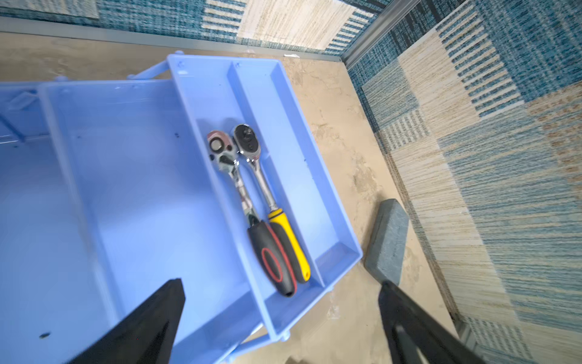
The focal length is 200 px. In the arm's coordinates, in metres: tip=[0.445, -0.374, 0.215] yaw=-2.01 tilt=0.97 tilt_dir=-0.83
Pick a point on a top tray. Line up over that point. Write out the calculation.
Top tray: at (295, 132)
Spot straight below the gripper: (215, 281)
Gap right in the image ≈ 0.068 m
Gap up in the image ≈ 0.150 m
Image right, in the arm's axes = (cos(yaw), sin(yaw)) = (cos(-2.01), sin(-2.01)) = (-0.425, -0.905)
Image up, in the arm's axes = (-sin(yaw), cos(yaw)) = (0.905, -0.425)
Move = gap right × image right + gap up × image up = 0.068 × (-0.425, -0.905) + 0.150 × (0.905, -0.425) = (0.107, -0.125) m
Target = tip + move = (0.445, -0.374) + (0.107, -0.125) = (0.552, -0.499) m
Distance to move = √(0.107² + (-0.125)²) = 0.165 m
Already lined up (within 0.02 m)? 0.165 ≥ 0.02, so no
